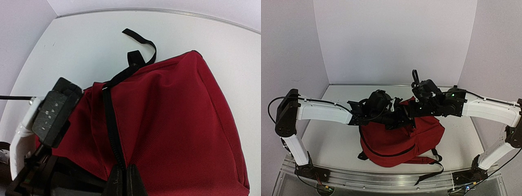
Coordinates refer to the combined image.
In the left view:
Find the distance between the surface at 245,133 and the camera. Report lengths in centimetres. 25.5 cm
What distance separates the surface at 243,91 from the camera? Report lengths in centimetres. 29.0 cm
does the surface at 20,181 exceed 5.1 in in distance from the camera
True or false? false
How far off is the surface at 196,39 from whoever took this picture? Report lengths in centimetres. 37.7 cm
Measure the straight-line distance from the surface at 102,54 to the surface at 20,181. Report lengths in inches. 16.2 in
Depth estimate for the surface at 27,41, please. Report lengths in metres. 0.536 m
